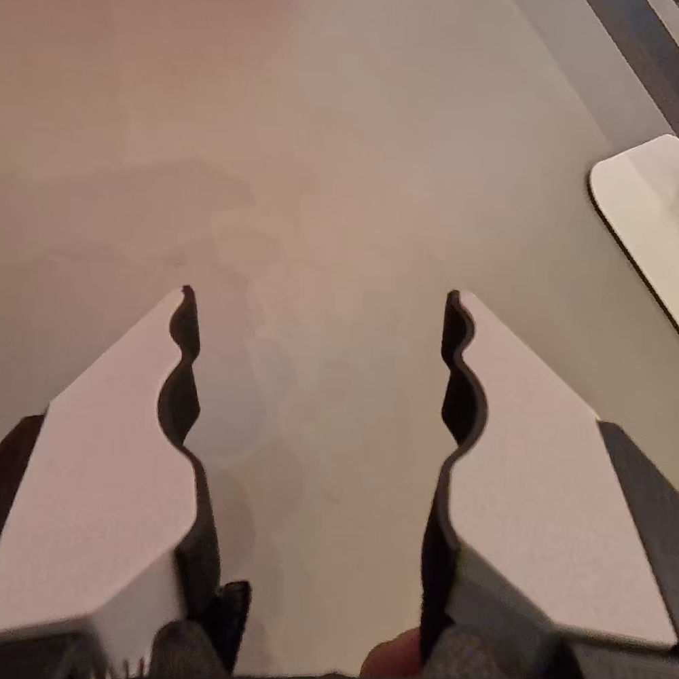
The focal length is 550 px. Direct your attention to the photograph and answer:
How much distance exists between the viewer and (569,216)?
1.091 feet

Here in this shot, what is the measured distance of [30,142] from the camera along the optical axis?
186mm

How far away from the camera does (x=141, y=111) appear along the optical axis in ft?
0.701

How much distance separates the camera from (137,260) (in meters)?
0.190

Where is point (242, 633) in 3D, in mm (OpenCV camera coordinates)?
(-29, 87, 161)

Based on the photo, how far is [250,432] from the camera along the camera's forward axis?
0.186 meters

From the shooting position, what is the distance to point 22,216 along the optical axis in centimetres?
17.6

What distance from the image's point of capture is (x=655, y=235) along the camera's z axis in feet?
1.197

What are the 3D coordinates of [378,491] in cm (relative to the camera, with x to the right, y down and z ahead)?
(1.4, 5.6, 20.1)

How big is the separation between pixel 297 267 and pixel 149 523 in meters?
0.160

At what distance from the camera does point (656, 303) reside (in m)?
0.343

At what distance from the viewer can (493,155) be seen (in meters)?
0.319

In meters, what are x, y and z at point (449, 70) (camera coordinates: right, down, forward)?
(0.065, -0.159, 0.329)
